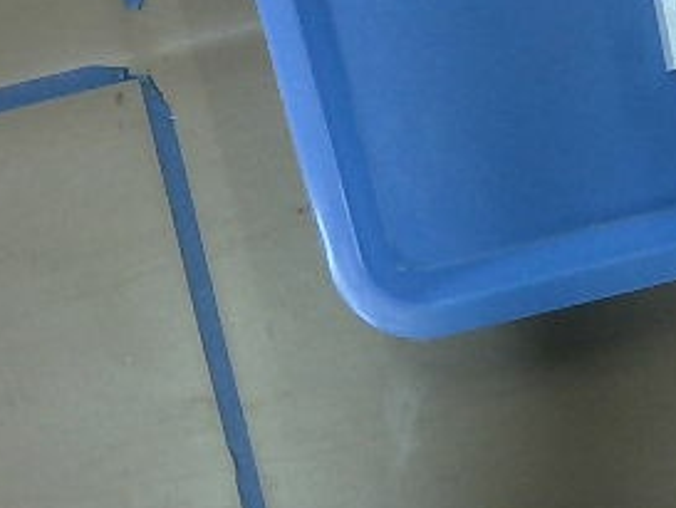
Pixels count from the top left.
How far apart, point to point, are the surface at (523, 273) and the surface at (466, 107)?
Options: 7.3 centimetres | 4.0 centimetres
7.3 centimetres
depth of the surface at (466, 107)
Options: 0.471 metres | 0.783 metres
0.471 metres
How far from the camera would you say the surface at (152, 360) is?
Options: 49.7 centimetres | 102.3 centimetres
49.7 centimetres
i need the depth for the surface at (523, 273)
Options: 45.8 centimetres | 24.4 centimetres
45.8 centimetres
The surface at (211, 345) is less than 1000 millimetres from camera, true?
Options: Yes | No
Yes
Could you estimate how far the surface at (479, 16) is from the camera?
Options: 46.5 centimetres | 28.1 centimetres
46.5 centimetres
